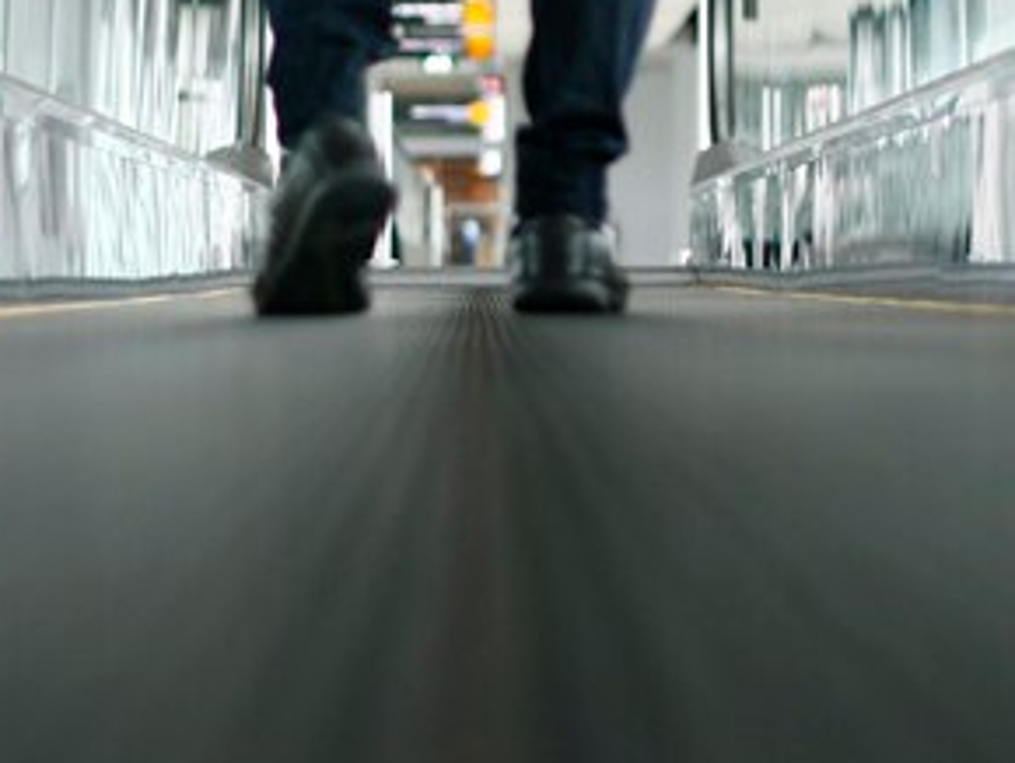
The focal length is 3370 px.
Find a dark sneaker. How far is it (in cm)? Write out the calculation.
Position in the image: (323, 225)
Edges: (299, 313), (351, 124)
Size in pixels = sqrt((351 - 299)^2 + (313 - 124)^2) = 196 px
Actual size ≈ 21.0 cm
Depth = focal length * actual size / size in pixels = 3370 * 21.0 / 196 = 361.1 cm
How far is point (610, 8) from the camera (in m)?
3.81
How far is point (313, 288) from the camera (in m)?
3.69
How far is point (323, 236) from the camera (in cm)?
361.7
